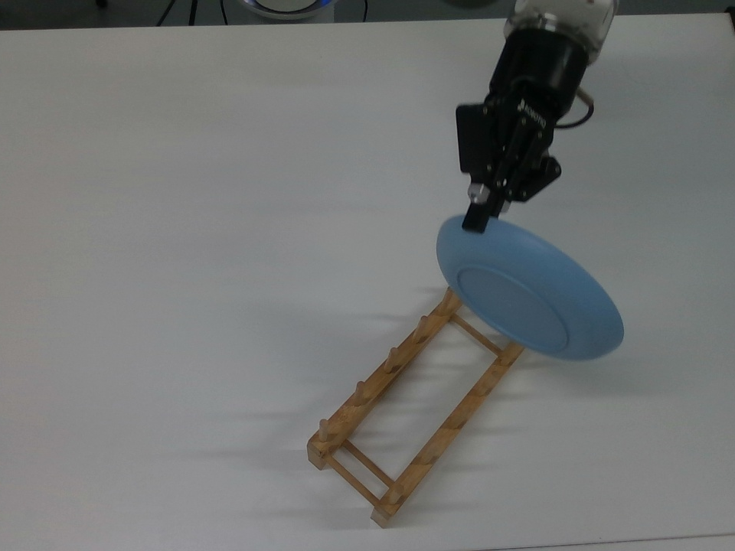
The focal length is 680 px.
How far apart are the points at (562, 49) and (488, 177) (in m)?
0.12
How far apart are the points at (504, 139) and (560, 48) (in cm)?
8.8
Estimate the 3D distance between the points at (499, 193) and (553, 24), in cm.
15.0
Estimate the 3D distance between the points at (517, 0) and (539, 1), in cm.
3.9
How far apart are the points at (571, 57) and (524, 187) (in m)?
0.12
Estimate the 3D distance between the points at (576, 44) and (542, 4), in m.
0.05
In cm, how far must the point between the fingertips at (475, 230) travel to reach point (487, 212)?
2.0
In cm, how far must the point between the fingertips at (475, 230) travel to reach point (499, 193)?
3.9
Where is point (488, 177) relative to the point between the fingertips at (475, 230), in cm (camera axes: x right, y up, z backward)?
0.9, 4.6, 1.2
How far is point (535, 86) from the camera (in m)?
0.58
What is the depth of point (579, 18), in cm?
56.6
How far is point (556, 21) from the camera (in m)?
0.58
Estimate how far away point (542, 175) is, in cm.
62.3
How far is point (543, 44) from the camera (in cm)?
57.9
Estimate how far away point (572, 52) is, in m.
0.58
